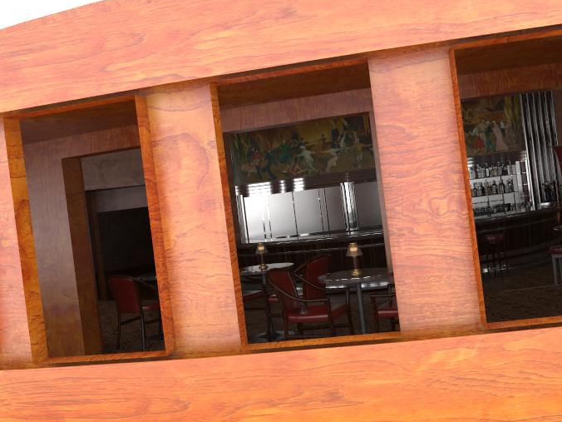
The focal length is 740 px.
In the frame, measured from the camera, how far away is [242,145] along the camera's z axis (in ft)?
51.8

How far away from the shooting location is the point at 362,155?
52.1ft

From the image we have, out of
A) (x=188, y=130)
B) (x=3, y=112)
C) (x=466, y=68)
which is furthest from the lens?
(x=466, y=68)

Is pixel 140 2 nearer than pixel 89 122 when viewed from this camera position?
No

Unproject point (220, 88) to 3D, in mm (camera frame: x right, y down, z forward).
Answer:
(-444, -898, 5400)

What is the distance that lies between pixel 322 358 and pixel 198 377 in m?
0.68

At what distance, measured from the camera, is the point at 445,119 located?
3.90 meters

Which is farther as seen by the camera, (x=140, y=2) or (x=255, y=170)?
(x=255, y=170)

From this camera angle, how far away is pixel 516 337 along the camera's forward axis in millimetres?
3686

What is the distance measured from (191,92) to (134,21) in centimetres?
49

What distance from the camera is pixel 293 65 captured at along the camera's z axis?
398 centimetres

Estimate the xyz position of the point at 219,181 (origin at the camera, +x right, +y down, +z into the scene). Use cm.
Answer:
(-34, -16, 408)

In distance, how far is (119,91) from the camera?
395 cm

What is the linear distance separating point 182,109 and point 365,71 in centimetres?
188

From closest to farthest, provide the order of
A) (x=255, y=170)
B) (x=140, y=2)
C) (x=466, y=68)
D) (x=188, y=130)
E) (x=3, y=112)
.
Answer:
(x=188, y=130), (x=3, y=112), (x=466, y=68), (x=140, y=2), (x=255, y=170)

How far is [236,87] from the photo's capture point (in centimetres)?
546

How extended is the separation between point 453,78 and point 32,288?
2.65 metres

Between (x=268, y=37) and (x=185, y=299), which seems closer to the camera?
(x=268, y=37)

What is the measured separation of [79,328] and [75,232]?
0.94m

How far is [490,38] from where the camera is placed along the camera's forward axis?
387 cm

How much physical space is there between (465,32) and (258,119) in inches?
121

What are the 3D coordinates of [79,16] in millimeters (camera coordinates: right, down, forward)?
(-1963, -1895, 7096)

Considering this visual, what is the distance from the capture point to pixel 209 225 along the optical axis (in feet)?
13.4
